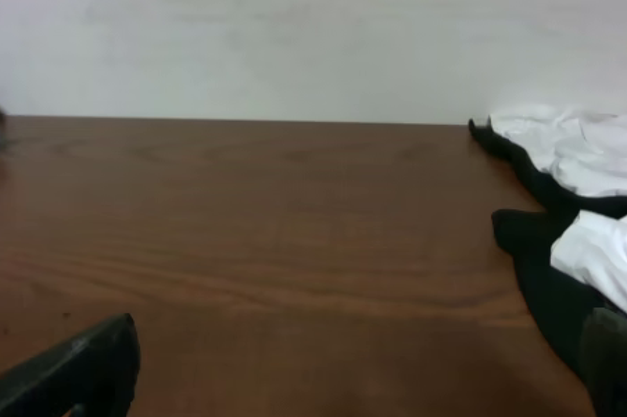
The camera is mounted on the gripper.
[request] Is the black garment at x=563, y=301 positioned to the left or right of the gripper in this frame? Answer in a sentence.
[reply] To grasp the black garment at x=563, y=301, the jaws have to slide right.
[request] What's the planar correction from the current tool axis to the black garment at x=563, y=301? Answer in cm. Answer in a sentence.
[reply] It's 15.0 centimetres right and 14.1 centimetres down in the gripper's frame.
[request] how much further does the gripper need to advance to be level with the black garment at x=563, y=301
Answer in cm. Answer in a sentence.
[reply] The axial distance from the jaws to the black garment at x=563, y=301 is 18.9 centimetres.
